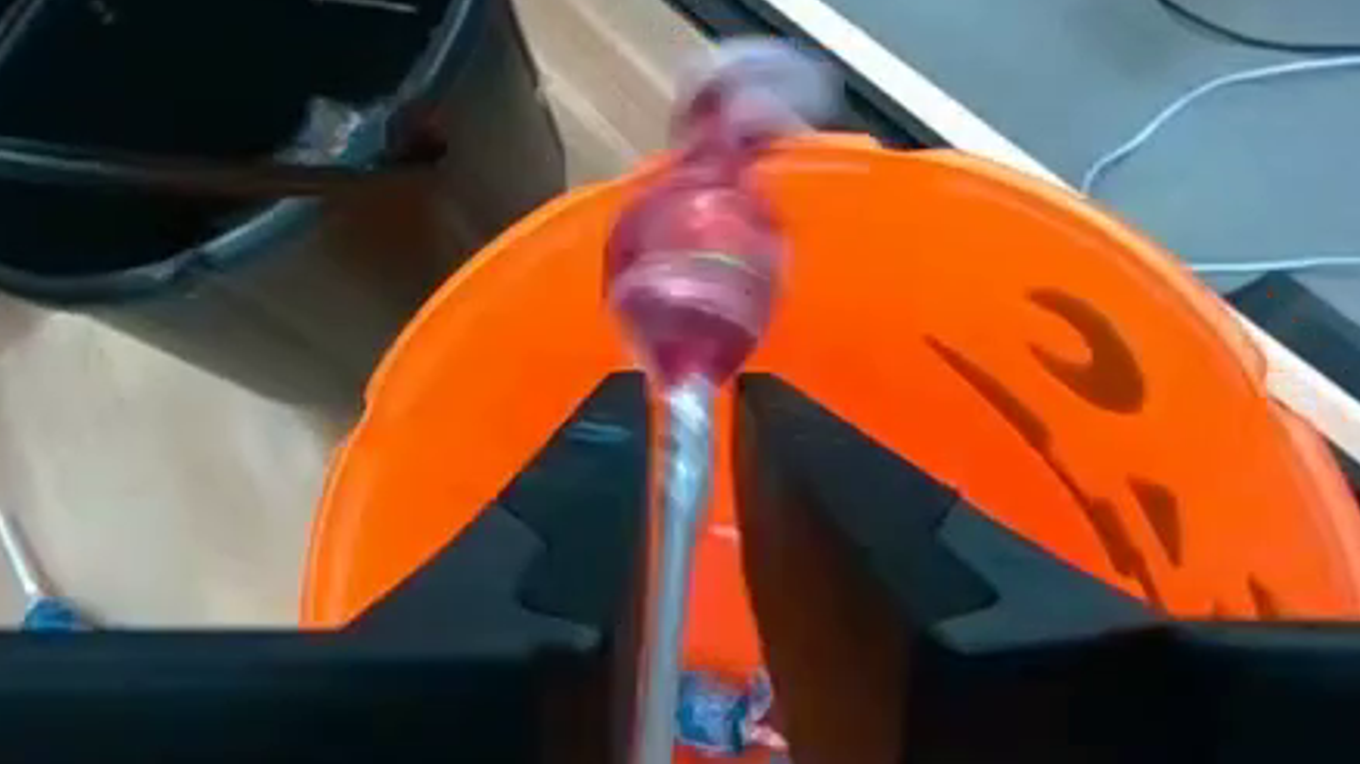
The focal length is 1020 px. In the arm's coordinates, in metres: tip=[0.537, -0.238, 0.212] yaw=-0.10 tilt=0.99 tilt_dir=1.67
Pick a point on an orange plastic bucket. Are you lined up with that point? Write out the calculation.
Orange plastic bucket: pixel (998, 327)
Where the gripper would land if lowered vertically: (880, 736)
Error right in the image ≈ 0.044 m
Error up in the image ≈ 0.071 m
Image right, in the arm's axes = (cos(yaw), sin(yaw)) = (cos(-0.10), sin(-0.10)) = (0.995, -0.100)
Image up, in the arm's axes = (-sin(yaw), cos(yaw)) = (0.100, 0.995)
Move = error right * image right + error up * image up = 0.044 * (0.995, -0.100) + 0.071 * (0.100, 0.995) = (0.051, 0.066) m
Target = tip + move = (0.537, -0.238) + (0.051, 0.066) = (0.588, -0.172) m
Distance to move = sqrt(0.051^2 + 0.066^2) = 0.083 m
Lined up (within 0.02 m)? 0.083 >= 0.02, so no
